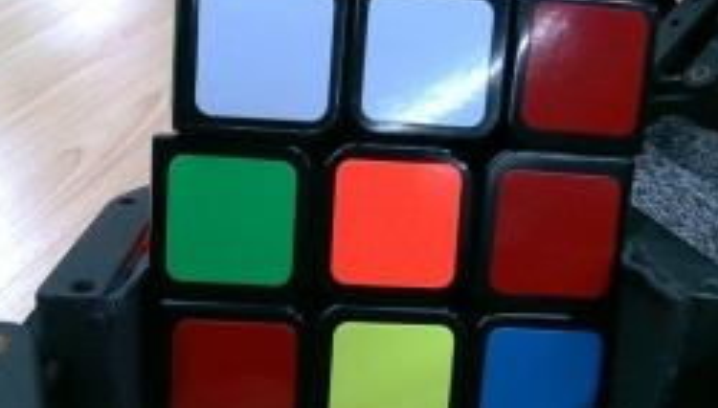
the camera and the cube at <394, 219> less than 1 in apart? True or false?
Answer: false
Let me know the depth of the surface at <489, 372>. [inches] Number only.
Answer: 3.3
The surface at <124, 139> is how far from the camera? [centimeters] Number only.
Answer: 26.4
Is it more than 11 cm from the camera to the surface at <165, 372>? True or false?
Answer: false
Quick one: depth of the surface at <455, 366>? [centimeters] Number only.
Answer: 8.3
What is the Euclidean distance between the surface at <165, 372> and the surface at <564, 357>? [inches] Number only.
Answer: 2.1
